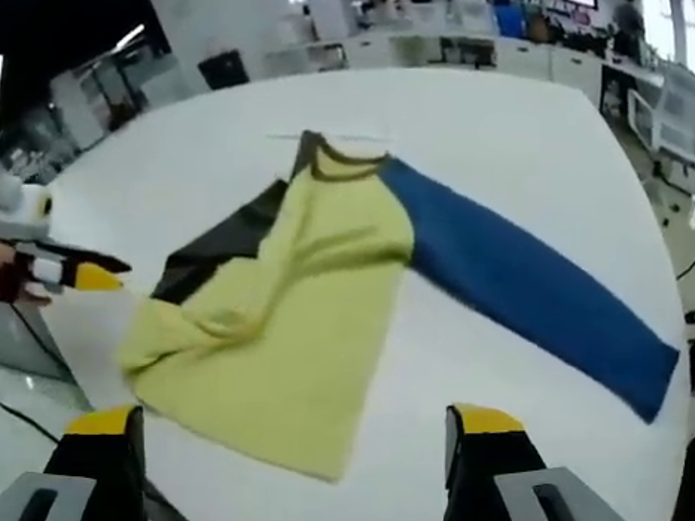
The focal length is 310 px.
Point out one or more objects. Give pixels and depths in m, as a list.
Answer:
- blue sleeve (523, 286): 0.262 m
- white table (523, 137): 0.469 m

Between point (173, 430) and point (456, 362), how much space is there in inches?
9.58

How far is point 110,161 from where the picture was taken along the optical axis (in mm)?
946

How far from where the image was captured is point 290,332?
0.892 ft

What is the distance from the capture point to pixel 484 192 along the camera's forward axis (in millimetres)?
372

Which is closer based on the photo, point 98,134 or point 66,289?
point 66,289

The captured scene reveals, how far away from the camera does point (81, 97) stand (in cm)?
335.8

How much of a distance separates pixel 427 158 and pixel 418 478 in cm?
41.3

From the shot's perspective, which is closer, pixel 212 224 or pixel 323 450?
pixel 323 450

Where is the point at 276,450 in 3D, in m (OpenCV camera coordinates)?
(-0.048, 0.139, 0.197)

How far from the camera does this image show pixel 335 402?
22.1 centimetres

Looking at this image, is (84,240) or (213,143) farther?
(213,143)

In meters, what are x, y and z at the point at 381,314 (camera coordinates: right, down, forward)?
(0.030, 0.047, 0.273)

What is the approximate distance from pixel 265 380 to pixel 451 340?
15.6 cm

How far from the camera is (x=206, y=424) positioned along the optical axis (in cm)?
21.4

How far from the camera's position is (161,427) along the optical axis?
0.214 metres

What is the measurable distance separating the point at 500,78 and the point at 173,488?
1.102 metres

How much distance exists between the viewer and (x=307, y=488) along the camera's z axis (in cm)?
17.5
